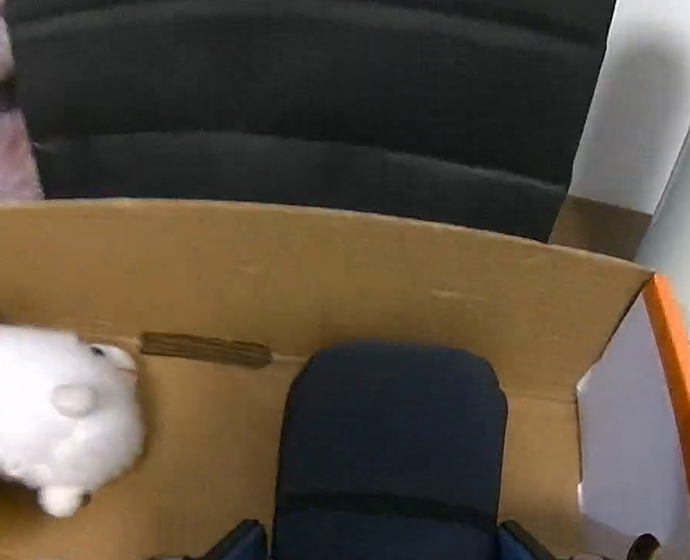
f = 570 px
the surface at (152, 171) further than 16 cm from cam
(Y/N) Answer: Y
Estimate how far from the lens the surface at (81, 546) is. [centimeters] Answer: Somewhere near 17 cm.
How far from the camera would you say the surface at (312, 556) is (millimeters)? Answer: Around 139 mm.
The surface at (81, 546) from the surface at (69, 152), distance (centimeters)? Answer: Roughly 19 cm.
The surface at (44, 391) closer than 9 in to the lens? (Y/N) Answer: Y
